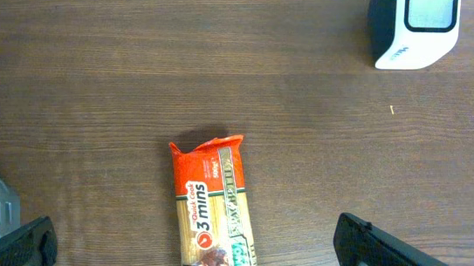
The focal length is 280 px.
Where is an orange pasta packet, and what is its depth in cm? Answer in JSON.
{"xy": [209, 213], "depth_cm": 32.1}
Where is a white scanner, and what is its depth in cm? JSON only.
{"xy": [413, 12], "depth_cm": 37.1}
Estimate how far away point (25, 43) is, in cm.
39.7
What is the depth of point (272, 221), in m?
0.360
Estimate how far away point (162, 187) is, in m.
0.361
